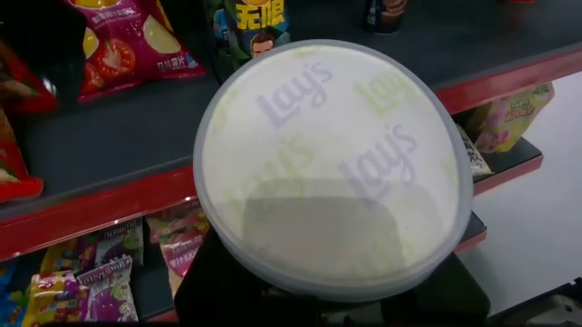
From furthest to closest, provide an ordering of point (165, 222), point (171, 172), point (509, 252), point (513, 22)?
1. point (509, 252)
2. point (165, 222)
3. point (513, 22)
4. point (171, 172)

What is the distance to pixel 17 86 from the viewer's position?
370 mm

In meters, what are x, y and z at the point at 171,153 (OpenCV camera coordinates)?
(-0.129, -0.018, 0.324)

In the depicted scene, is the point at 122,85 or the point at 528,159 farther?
the point at 528,159

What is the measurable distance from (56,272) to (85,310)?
0.393 feet

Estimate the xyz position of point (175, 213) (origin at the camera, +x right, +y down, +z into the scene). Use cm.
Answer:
(-27.8, 10.5, 72.2)

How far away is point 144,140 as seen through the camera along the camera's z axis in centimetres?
34.1

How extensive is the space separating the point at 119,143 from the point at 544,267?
4.870 feet

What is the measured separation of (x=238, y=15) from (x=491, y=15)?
499 millimetres

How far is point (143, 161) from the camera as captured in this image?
318 mm

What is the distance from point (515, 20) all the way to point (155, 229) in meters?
0.838

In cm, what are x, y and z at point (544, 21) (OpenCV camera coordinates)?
(43.2, -25.5, 50.4)

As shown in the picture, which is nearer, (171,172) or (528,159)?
(171,172)

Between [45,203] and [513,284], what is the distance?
1.404m

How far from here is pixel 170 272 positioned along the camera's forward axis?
0.645m

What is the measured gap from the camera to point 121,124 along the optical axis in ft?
1.185

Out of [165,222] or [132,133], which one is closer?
[132,133]

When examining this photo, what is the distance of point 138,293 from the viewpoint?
633 mm

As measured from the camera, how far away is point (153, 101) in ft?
1.275

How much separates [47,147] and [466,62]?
0.549m

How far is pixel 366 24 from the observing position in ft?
1.633

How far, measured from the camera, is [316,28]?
49.9 cm

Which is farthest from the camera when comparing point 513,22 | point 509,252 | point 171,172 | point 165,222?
point 509,252
